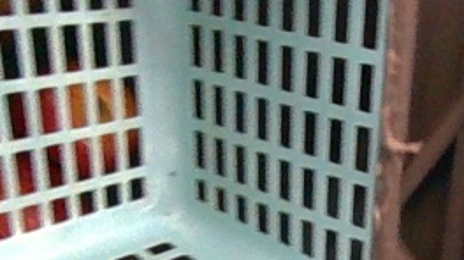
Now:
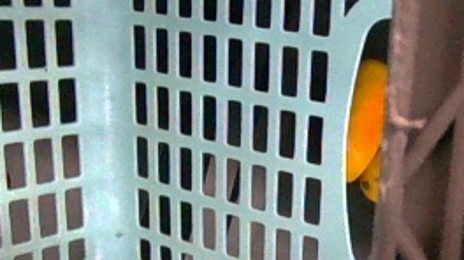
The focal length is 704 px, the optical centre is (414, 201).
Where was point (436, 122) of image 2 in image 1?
moved
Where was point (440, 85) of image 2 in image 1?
moved
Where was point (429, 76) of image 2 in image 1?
moved
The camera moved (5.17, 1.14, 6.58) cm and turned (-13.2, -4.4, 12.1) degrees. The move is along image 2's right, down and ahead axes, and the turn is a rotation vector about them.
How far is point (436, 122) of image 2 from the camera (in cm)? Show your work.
Same point in image 1: it moved, so can't triangulate
Estimated depth ≈ 7.4 cm
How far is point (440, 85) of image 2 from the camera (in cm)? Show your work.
Same point in image 1: it moved, so can't triangulate
Estimated depth ≈ 7.5 cm
